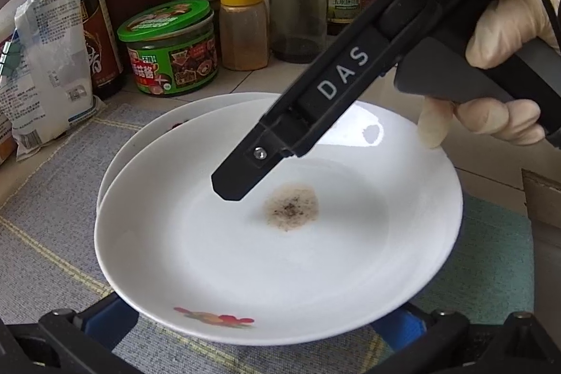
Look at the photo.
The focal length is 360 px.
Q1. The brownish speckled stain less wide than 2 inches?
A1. Yes

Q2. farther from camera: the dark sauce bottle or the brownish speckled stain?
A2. The dark sauce bottle is the farther one.

